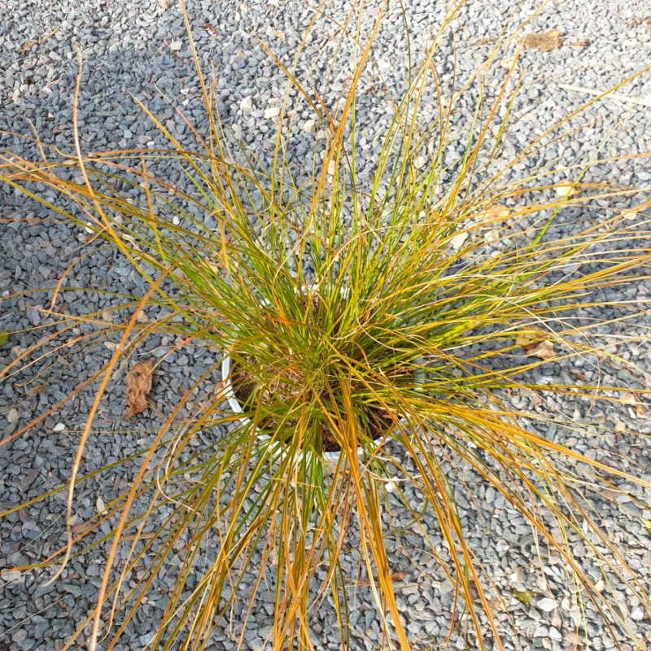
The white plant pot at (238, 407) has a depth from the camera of 1.01 metres.
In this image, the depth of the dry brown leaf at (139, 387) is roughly 1.10 metres.
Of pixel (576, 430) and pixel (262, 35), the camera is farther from pixel (262, 35).
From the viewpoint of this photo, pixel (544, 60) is 1.42 metres away.
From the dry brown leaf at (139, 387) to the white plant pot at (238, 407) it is 0.15 metres.
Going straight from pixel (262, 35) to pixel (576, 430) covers 0.72 metres.
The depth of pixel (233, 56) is 1.43 metres.
